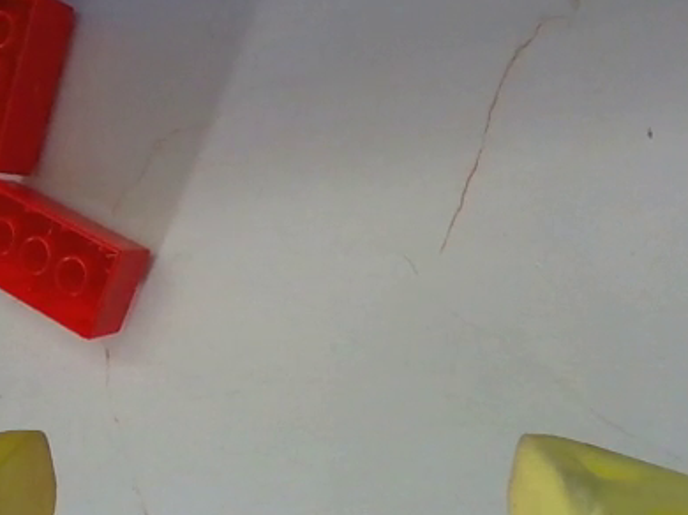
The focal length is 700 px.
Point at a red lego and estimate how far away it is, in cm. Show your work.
Position in the image: (62, 263)
Edges: (24, 302), (70, 213)
Size in the image = sqrt((70 - 24)**2 + (302 - 213)**2) = 100 px
Actual size ~ 3.4 cm
Distance from the camera = focal length * actual size / size in the image = 700 * 3.4 / 100 = 23.8 cm
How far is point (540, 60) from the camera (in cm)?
19.8
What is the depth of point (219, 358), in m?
0.231
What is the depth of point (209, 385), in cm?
23.2
